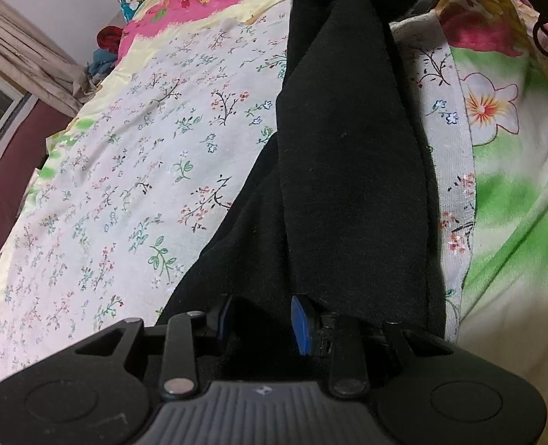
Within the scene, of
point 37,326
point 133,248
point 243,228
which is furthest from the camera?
point 37,326

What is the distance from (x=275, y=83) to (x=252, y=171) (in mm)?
105

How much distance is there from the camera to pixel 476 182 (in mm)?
114

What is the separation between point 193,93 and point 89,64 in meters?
1.898

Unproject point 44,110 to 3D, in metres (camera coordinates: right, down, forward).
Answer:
(-1.551, -0.785, 1.374)

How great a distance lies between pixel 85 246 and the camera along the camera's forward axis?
302mm

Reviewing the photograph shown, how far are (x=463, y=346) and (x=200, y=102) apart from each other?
12.63 inches

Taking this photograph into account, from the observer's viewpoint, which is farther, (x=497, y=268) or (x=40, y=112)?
(x=40, y=112)

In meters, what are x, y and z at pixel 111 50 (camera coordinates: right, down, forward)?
(-0.978, -1.068, 1.306)

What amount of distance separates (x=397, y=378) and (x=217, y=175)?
7.66 inches

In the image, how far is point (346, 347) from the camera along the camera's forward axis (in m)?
0.073

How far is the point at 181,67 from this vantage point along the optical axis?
455mm

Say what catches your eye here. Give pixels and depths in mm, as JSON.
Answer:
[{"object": "floral bed sheet", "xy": [137, 166], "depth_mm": 324}]

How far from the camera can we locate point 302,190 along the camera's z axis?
0.463 ft

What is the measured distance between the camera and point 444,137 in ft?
0.429

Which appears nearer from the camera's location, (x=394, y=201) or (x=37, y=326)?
(x=394, y=201)

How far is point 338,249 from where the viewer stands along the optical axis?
0.129m

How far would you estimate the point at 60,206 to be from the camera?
0.441 m
